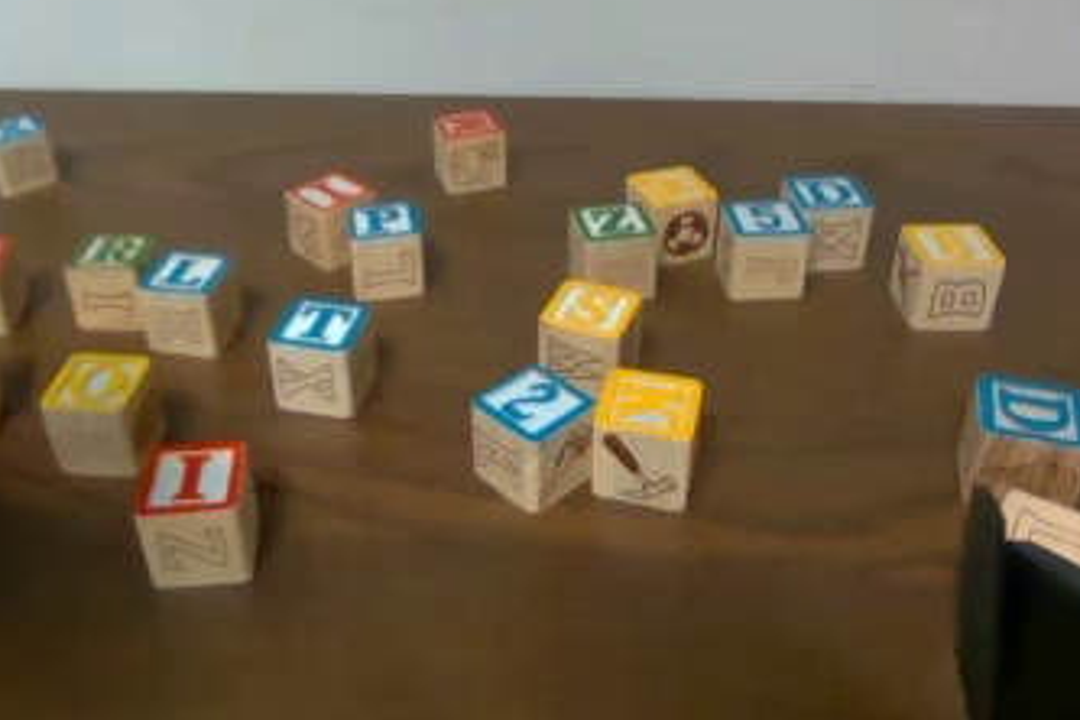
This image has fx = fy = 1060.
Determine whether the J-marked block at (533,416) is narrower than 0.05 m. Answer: yep
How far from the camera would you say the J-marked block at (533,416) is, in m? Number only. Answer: 0.324
